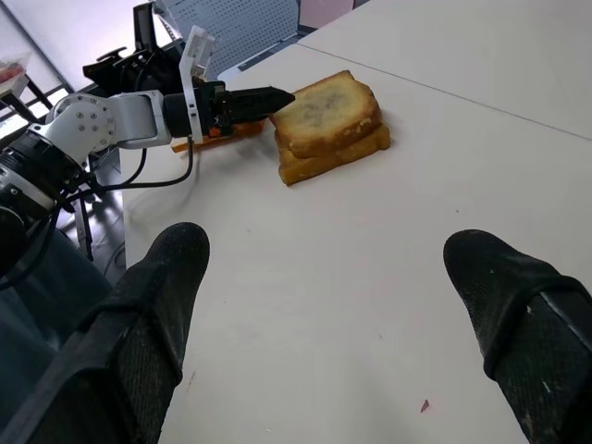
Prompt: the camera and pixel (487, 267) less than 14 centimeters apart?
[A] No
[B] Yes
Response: B

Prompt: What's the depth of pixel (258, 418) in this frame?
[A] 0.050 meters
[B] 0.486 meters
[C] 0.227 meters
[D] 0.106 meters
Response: C

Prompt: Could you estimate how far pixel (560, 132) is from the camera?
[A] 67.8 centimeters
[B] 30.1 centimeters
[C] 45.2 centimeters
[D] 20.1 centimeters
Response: B

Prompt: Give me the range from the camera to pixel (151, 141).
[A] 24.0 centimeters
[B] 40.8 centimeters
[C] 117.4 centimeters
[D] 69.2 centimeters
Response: B

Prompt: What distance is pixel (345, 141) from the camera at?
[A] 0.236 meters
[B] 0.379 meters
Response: B

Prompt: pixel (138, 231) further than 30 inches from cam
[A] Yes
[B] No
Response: B

